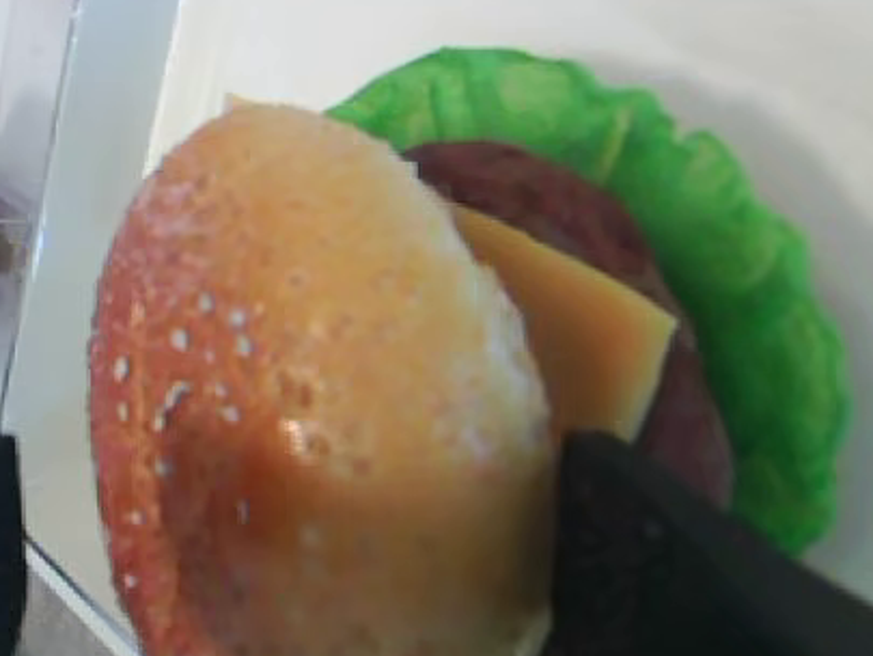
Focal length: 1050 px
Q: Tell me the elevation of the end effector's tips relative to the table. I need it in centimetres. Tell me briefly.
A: The drop is 9.3 centimeters.
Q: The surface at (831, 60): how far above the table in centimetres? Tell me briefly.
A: It's 0.0 centimeters up.
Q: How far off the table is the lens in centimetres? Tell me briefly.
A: It's 17.9 centimeters up.
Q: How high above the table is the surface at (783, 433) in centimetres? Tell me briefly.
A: It's 2.7 centimeters up.
